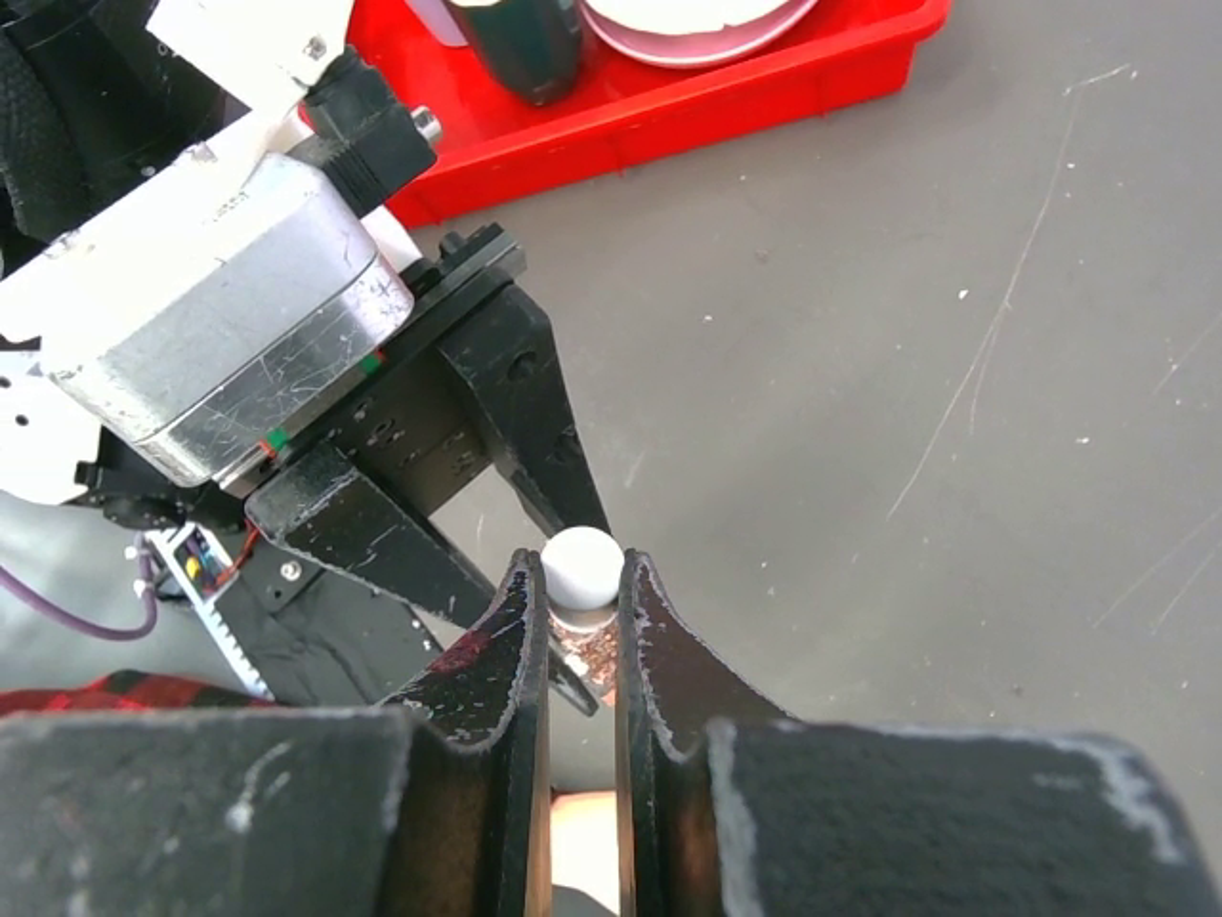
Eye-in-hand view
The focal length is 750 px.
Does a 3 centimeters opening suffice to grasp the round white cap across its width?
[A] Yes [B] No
A
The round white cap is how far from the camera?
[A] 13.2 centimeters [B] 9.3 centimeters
A
